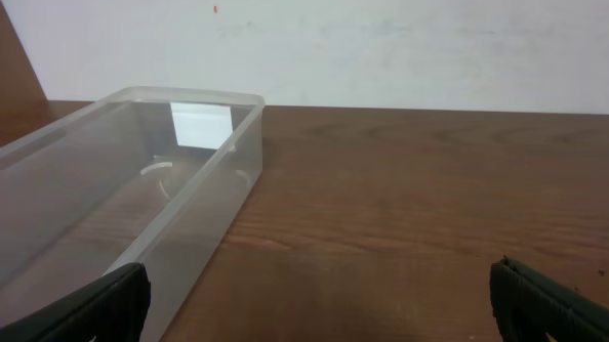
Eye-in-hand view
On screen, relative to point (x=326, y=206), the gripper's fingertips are lower.
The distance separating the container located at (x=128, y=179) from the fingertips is 39.9cm.
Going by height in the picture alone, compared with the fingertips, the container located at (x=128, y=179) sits higher.
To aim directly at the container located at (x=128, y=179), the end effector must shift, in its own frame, down.
